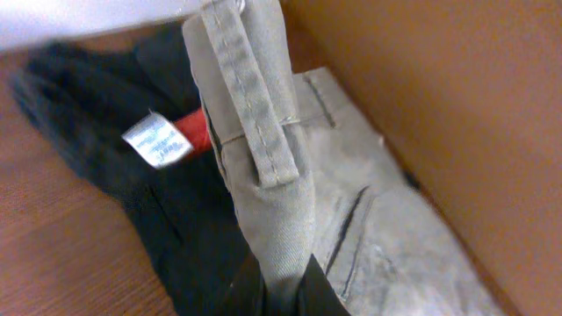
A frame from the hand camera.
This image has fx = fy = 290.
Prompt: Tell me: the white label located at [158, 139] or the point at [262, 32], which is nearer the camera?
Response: the point at [262, 32]

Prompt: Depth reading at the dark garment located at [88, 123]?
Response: ~215mm

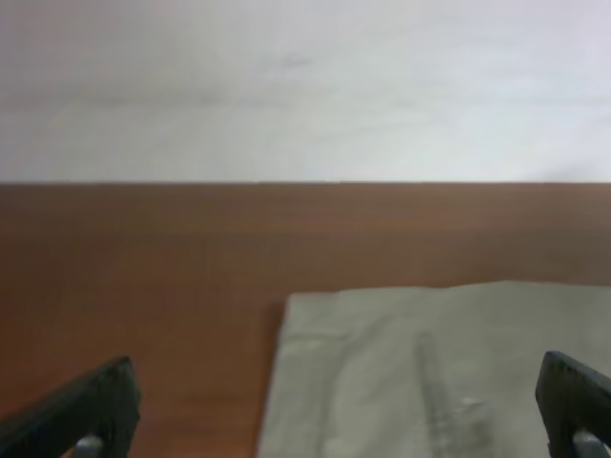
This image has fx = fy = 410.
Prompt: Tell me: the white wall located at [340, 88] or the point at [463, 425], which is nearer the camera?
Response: the point at [463, 425]

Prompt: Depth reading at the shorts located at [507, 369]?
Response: ~310mm

